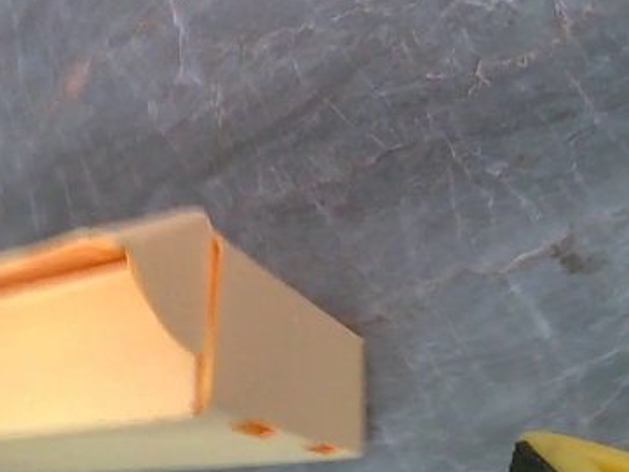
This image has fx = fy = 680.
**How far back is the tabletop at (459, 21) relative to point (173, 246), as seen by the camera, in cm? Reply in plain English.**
10.4 centimetres, approximately.

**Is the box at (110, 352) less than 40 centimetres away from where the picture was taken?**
yes

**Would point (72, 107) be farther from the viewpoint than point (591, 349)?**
yes

